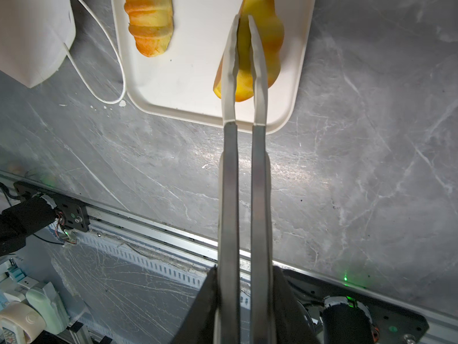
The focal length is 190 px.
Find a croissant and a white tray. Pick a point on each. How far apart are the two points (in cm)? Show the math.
Croissant: pixel (151, 13), depth: about 19.7 cm
White tray: pixel (171, 80), depth: about 24.4 cm
Gap across the image: about 4.5 cm
Depth gap = 24.4 - 19.7 = 4.7 cm
Distance = sqrt(gap across the image^2 + depth gap^2) = sqrt(4.5^2 + 4.7^2) = 6.5 cm
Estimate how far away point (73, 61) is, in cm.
27.9
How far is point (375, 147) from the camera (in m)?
0.207
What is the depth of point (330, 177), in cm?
23.3
